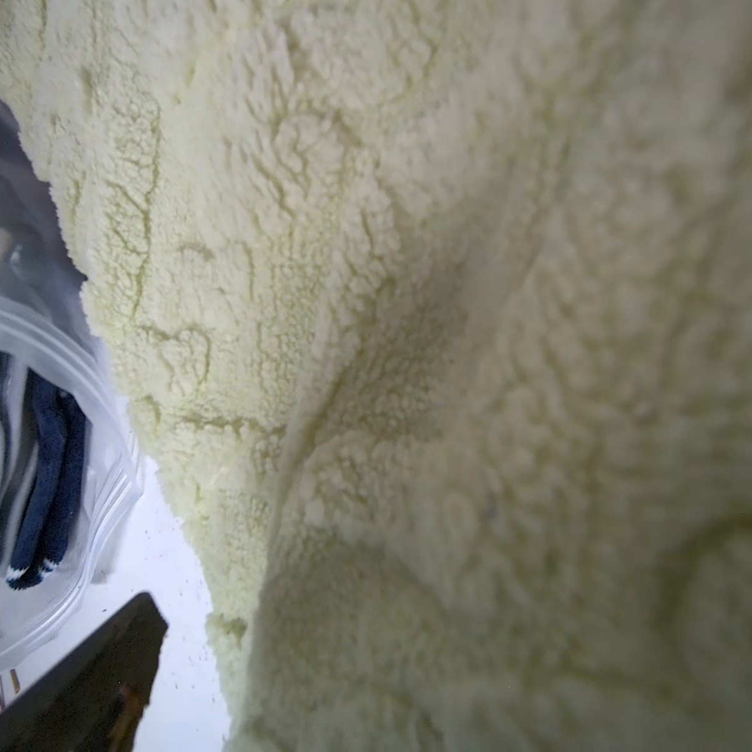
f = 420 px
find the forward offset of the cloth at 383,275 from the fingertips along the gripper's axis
0.8 in
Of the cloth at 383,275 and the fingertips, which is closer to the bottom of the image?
the fingertips
